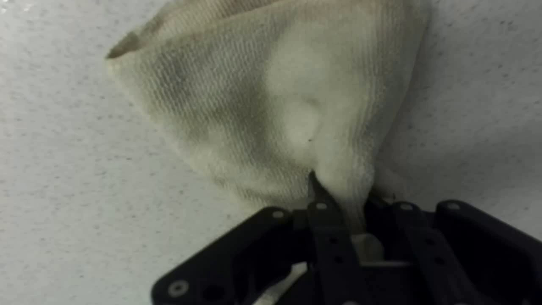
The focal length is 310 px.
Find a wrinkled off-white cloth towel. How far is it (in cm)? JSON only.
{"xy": [268, 79], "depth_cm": 14.8}
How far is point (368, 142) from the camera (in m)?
0.137
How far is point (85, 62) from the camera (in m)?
0.161
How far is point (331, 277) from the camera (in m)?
0.081
